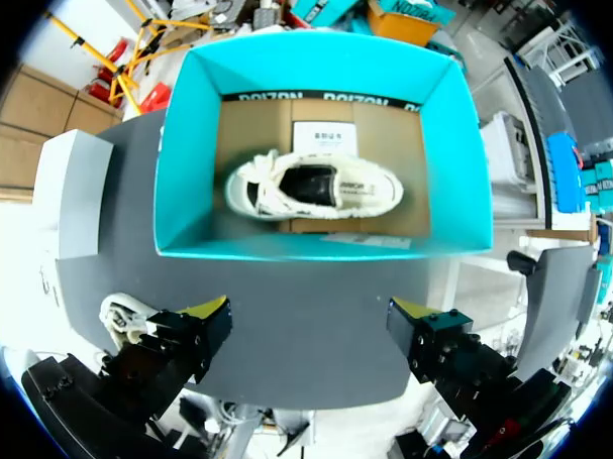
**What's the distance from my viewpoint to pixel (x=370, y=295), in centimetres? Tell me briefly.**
Maybe 35.0 cm.

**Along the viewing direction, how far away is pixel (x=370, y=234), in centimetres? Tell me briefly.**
It's 32.9 cm away.

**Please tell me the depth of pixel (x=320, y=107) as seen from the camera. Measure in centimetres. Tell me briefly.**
The depth is 33.8 cm.

